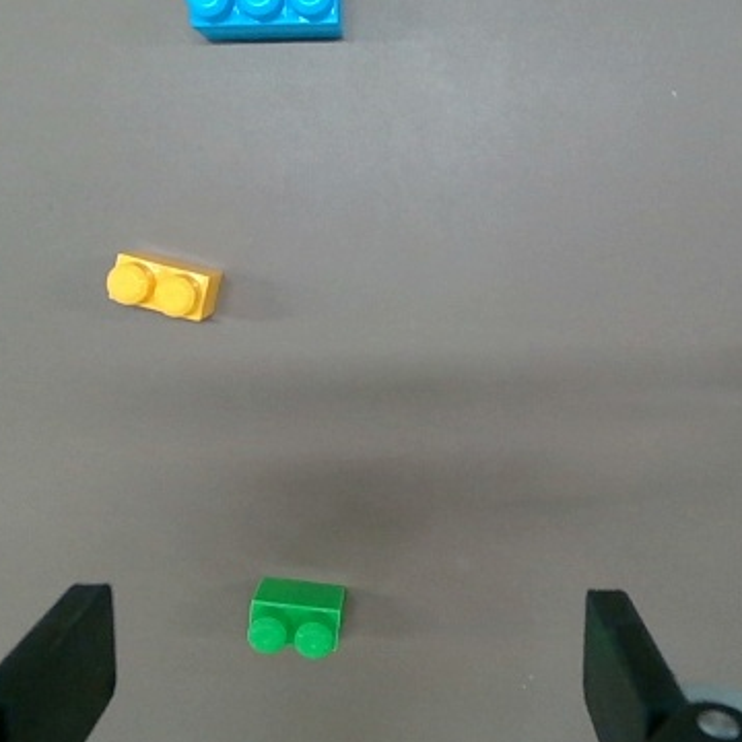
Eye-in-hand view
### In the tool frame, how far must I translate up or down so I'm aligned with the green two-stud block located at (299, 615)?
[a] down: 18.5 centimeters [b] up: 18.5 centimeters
[a] down: 18.5 centimeters

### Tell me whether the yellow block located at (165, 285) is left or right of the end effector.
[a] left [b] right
[a] left

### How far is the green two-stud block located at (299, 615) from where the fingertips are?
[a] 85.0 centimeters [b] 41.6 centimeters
[b] 41.6 centimeters

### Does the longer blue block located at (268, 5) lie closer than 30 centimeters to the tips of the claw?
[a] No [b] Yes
[a] No

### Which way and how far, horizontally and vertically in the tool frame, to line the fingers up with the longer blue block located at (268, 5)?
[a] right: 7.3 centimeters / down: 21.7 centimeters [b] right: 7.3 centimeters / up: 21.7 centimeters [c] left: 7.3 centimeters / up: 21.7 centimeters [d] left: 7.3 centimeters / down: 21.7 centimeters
[c] left: 7.3 centimeters / up: 21.7 centimeters

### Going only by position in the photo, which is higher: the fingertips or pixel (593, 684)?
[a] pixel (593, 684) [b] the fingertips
[b] the fingertips

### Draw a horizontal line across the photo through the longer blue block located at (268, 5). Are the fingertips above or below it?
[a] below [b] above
[a] below

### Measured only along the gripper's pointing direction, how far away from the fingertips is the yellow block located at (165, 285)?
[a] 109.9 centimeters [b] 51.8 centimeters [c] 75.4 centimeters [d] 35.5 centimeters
[d] 35.5 centimeters

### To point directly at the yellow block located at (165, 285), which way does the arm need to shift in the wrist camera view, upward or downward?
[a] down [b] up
[b] up

